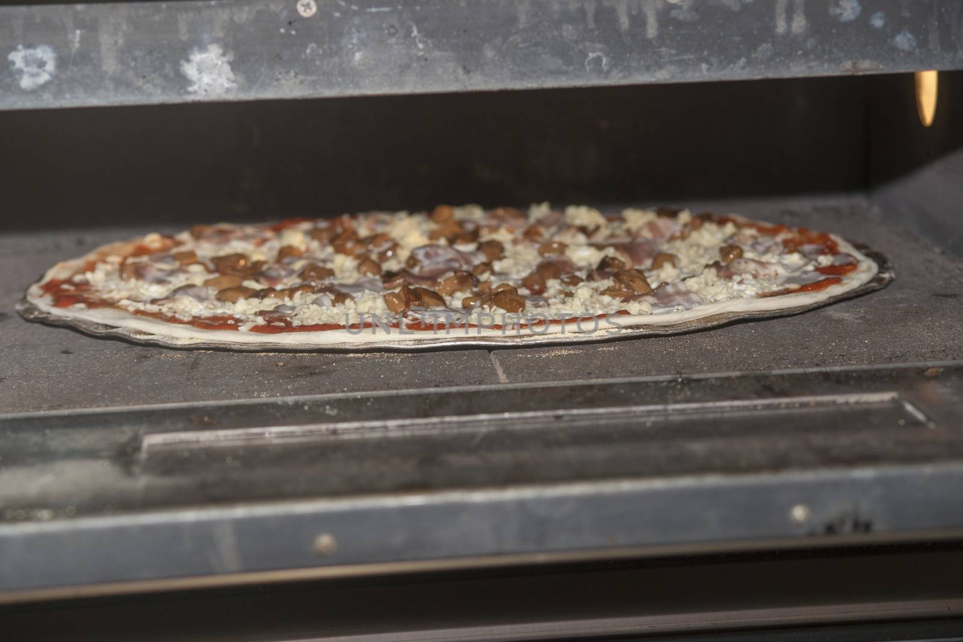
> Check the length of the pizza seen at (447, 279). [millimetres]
about 350 mm
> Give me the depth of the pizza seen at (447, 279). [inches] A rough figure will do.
about 24 in
